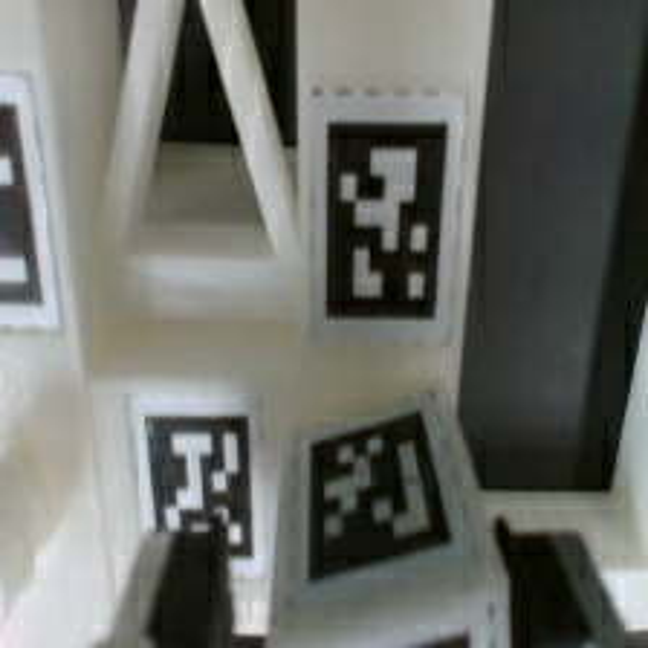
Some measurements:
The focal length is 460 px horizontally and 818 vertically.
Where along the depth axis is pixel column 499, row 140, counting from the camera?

~0.175 m

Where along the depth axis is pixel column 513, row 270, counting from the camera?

~0.188 m

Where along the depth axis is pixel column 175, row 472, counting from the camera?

~0.106 m

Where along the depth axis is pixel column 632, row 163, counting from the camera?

~0.178 m

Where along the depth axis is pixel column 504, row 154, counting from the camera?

~0.176 m

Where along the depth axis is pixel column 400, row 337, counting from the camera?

~0.094 m

